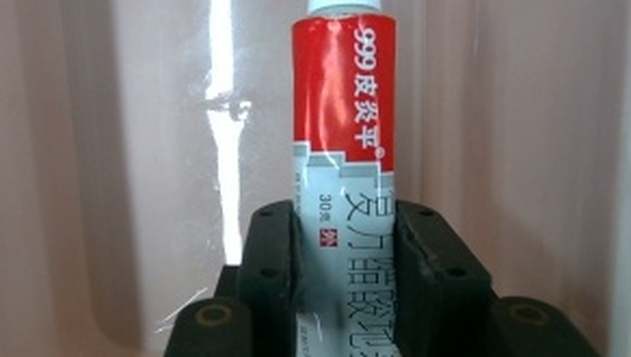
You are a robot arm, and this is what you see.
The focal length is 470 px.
Q: Give me the depth of the spot at column 310, row 288. I need it in inches.
A: 3.8 inches
Q: 20 inches: is the spot at column 511, row 46 farther than that from the camera? (Y/N)
A: N
Q: Please tell me the depth of the red-and-white tube located at column 344, row 152 as seen from the camera. I need it in inches.
A: 3.7 inches
